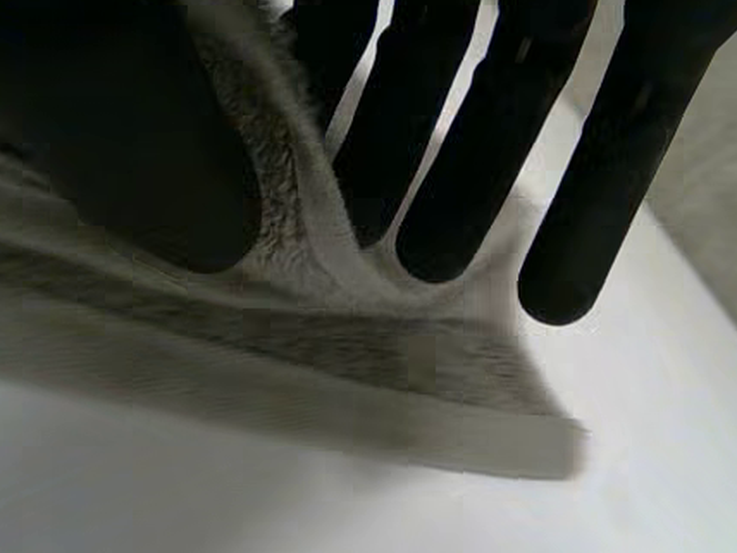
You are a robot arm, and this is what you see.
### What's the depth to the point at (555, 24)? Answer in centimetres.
12

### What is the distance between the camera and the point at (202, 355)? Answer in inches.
5

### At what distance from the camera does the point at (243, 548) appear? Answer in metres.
0.13

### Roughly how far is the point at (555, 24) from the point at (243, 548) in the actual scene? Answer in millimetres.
113

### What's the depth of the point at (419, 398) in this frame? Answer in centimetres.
17

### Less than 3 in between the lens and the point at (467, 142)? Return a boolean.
False

